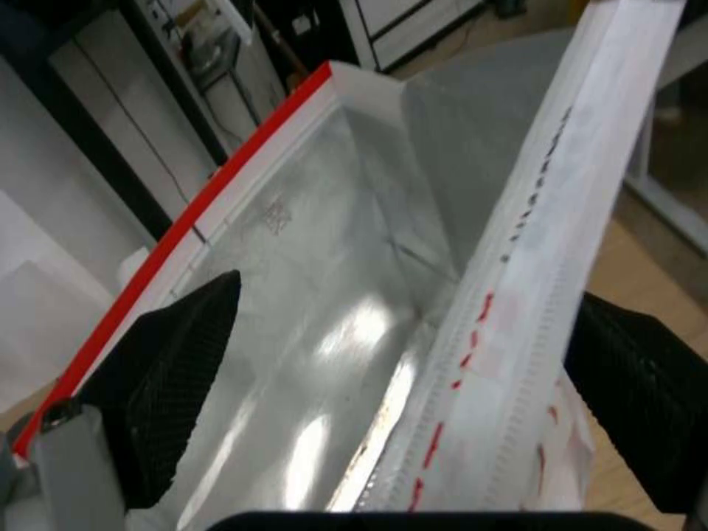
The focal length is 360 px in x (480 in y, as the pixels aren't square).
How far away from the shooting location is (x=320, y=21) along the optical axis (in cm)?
235.1

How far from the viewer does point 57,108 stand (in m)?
0.664

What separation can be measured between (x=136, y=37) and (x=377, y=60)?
187.1 cm

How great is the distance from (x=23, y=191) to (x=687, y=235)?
1.634 meters

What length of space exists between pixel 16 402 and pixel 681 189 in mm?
1884

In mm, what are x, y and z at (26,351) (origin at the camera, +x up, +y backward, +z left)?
(-122, -698, 648)

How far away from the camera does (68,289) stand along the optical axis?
2.160 feet

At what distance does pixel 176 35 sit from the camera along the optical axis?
1579 mm

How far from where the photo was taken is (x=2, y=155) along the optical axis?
0.610 metres

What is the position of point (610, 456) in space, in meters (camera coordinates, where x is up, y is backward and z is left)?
(-0.125, -0.319, -0.225)

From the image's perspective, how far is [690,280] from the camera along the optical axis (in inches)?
40.36

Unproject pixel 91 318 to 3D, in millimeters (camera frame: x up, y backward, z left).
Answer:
(-73, -691, 517)

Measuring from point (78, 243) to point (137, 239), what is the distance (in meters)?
0.147

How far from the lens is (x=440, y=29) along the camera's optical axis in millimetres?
2577

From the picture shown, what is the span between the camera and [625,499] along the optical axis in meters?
0.302

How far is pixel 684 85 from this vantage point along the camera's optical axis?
4.403 ft
